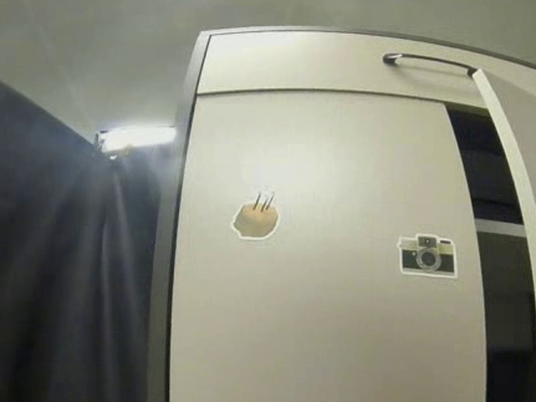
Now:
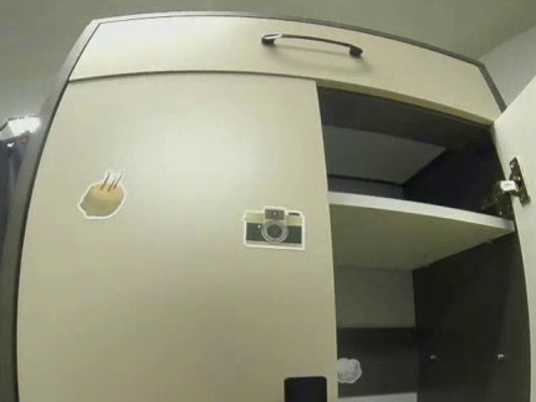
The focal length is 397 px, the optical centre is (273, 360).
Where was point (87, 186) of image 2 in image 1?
[238, 205]
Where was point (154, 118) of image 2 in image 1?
[297, 138]
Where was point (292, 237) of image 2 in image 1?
[445, 265]
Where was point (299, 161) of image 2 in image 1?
[443, 187]
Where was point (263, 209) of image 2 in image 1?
[416, 236]
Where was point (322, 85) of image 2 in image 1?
[451, 108]
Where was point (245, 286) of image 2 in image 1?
[403, 313]
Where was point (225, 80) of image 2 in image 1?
[359, 100]
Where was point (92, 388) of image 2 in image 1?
out of view
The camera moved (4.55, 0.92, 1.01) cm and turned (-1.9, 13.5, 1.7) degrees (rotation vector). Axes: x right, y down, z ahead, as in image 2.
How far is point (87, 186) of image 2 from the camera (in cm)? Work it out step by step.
In image 1: (238, 205)
Lens distortion: too large to triangulate
Depth: about 25.2 cm
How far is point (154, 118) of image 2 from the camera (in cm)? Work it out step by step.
In image 1: (297, 138)
Lens distortion: too large to triangulate
Depth: about 26.1 cm
